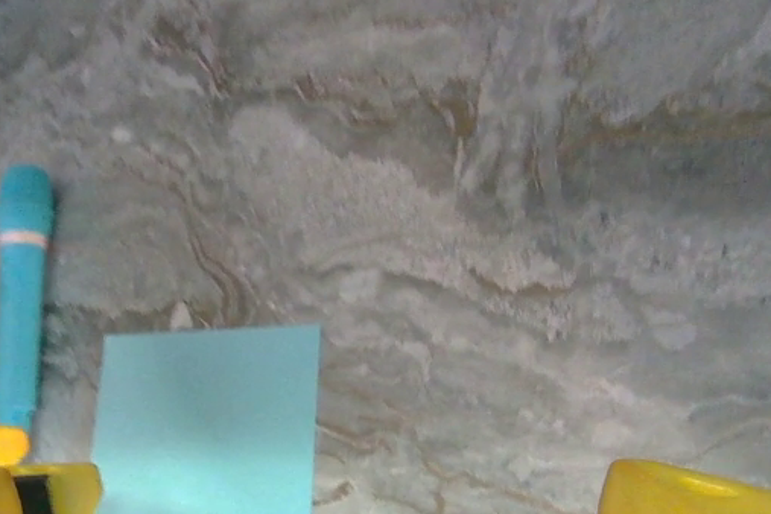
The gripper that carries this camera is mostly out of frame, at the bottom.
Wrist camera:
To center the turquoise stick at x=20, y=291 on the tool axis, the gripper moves 22.2 cm left and 14.2 cm down.
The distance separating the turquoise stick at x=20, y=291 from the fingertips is 43.2 cm.
